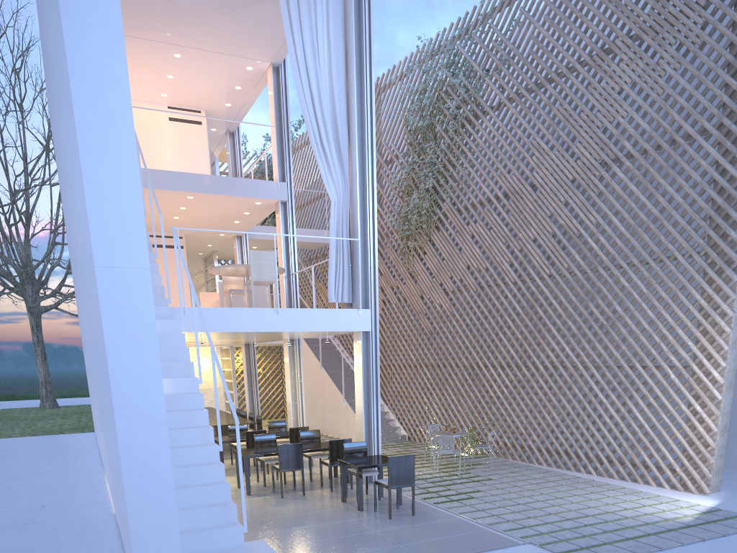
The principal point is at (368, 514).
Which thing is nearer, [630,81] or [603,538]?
[603,538]

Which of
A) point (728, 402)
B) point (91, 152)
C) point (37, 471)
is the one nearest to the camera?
point (91, 152)

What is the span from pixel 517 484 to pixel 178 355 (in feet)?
8.97

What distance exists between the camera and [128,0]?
4.57 meters

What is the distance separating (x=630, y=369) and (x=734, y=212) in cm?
120

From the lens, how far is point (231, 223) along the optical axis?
688 cm

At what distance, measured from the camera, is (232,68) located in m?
5.69

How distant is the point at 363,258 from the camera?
15.0ft

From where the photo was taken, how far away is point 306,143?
851 cm

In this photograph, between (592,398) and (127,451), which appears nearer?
(127,451)

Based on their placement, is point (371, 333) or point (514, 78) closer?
point (371, 333)

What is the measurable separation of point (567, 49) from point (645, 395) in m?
2.89

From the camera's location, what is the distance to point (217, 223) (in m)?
6.86

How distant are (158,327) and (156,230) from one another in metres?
4.11

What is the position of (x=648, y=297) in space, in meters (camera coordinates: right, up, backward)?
(2.11, 1.64, -4.46)

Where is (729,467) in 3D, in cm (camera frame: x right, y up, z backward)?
(316, 41, -518)

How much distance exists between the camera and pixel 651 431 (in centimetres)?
461

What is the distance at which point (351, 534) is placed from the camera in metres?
3.58

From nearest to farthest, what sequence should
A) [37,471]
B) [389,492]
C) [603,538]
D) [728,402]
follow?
[603,538] < [389,492] < [728,402] < [37,471]

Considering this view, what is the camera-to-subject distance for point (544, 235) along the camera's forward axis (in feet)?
17.0

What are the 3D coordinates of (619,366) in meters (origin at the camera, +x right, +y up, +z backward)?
(2.07, 1.22, -4.88)

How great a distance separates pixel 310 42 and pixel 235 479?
10.8 feet

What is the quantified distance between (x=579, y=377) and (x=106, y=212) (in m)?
4.07
